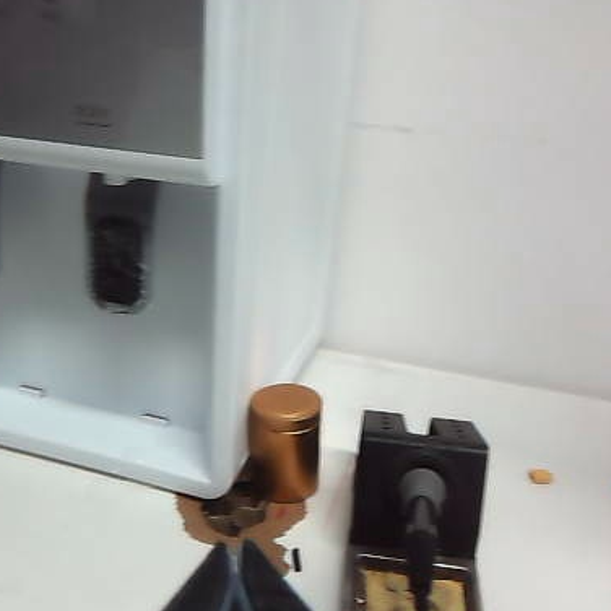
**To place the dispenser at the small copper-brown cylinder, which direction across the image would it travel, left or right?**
right

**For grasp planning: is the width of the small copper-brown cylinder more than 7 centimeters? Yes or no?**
No

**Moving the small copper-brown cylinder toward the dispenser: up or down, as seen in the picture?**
up

